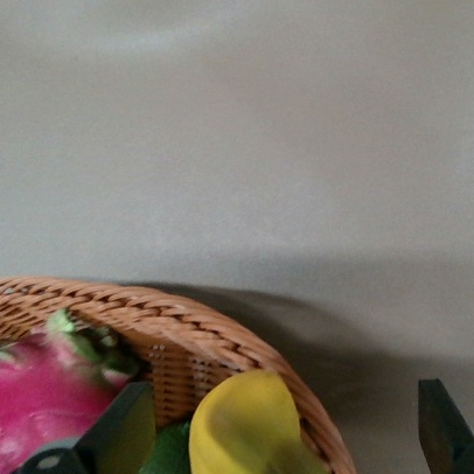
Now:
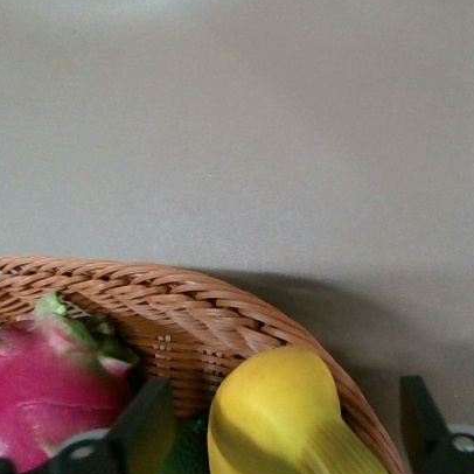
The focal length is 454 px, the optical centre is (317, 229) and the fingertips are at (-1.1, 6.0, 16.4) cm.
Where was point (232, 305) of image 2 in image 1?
[213, 328]
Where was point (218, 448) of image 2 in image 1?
[199, 454]
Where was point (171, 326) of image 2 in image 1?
[163, 339]
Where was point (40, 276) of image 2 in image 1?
[47, 295]
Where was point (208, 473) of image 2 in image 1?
out of view
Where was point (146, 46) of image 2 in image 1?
[143, 76]
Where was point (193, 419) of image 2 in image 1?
[182, 422]
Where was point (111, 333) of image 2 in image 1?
[114, 344]
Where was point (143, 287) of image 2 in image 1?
[137, 309]
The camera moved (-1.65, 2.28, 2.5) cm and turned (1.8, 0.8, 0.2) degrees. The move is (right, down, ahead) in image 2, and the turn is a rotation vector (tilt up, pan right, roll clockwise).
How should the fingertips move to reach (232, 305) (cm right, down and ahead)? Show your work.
Match in image 1: (213, 328)
Lens distortion: small
Corrected for the turn = (213, 328) rotated by (-1.8, -0.8, -0.2) degrees = (206, 344)
Disparity in y = 344 - 305 = 39 px
Pixels from centre = 344 - 229 = 115 px
Depth = (focal length * move down - pixels from centre * move ahead) / disparity = (454 * 2.28 - 115 * 2.5) / 39 = (1035.12 - 287.5) / 39 = 747.62 / 39 = 19.2 cm
Right of the camera = (x - centre x) * depth / focal length = (232 - 317) * 19.2 / 454 = -3.6 cm
Down from the camera = (y - centre y) * depth / focal length = (305 - 229) * 19.2 / 454 = 3.2 cm
Offset = (right, down, depth) - fingertips = (-3.6, 3.2, 19.2) - (-1.1, 6.0, 16.4) = (-2.5, -2.8, 2.8) cm
Would the fingertips close on that exact spot? no
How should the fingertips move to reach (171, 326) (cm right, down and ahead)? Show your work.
Match in image 1: (163, 339)
Lens distortion: small
Corrected for the turn = (163, 339) rotated by (-1.8, -0.8, -0.2) degrees = (155, 355)
Disparity in y = 355 - 326 = 29 px
Pixels from centre = 355 - 229 = 126 px
Depth = (focal length * move down - pixels from centre * move ahead) / disparity = (454 * 2.28 - 126 * 2.5) / 29 = (1035.12 - 315) / 29 = 720.12 / 29 = 24.8 cm
Right of the camera = (x - centre x) * depth / focal length = (171 - 317) * 24.8 / 454 = -8.0 cm
Down from the camera = (y - centre y) * depth / focal length = (326 - 229) * 24.8 / 454 = 5.3 cm
Offset = (right, down, depth) - fingertips = (-8.0, 5.3, 24.8) - (-1.1, 6.0, 16.4) = (-6.9, -0.7, 8.4) cm
Would the fingertips close on that exact spot? no
